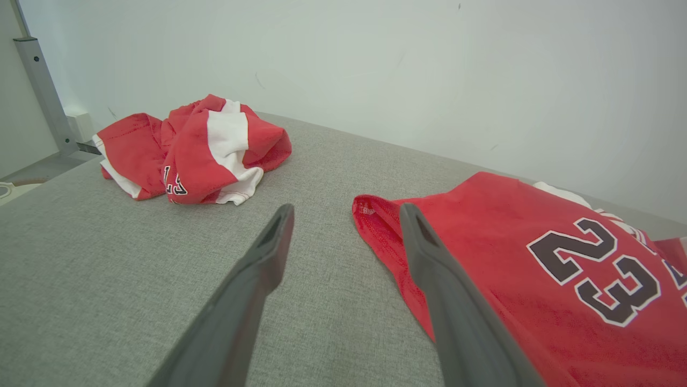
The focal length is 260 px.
the surface at x=560, y=159 camera distance ... 59.6 centimeters.
the surface at x=293, y=95 camera distance ... 62.3 centimeters.
the surface at x=591, y=348 camera distance ... 18.9 centimeters.
the surface at x=291, y=341 camera distance ... 17.3 centimeters.
the surface at x=350, y=199 camera distance ... 28.8 centimeters.
the surface at x=532, y=253 camera distance ... 24.4 centimeters.
the surface at x=168, y=244 distance from lens ... 21.2 centimeters.
